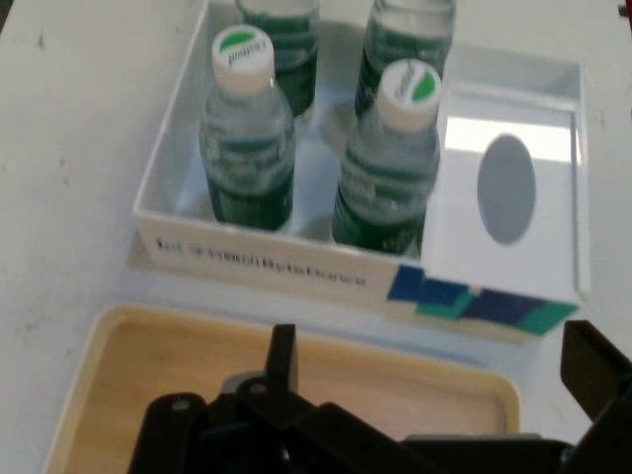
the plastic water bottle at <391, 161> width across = 2.1in
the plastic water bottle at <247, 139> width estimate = 2.1in
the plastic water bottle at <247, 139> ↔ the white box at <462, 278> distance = 6.6in
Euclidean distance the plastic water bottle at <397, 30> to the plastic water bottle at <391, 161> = 4.6in
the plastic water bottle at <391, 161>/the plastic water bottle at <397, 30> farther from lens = the plastic water bottle at <397, 30>
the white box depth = 15.5in
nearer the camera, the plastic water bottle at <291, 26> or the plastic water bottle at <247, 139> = the plastic water bottle at <247, 139>
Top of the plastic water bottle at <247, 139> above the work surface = 7.6in
